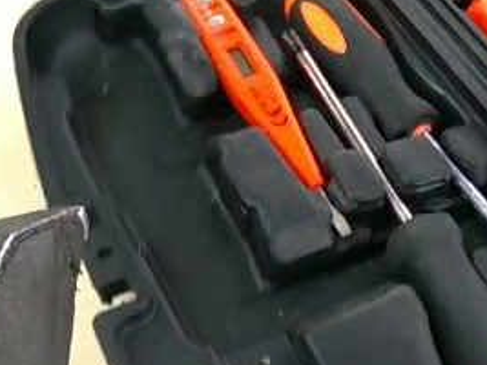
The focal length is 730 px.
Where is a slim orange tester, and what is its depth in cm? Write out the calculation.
Location: (243, 75)
Edges: (231, 101), (278, 77)
Apparent size = √((278 − 231)² + (101 − 77)²) = 53 px
True size ≈ 1.9 cm
Depth = focal length × true size / apparent size = 730 × 1.9 / 53 = 26.2 cm
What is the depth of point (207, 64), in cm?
26.0
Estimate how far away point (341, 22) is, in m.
0.266
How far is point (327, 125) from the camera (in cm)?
24.6
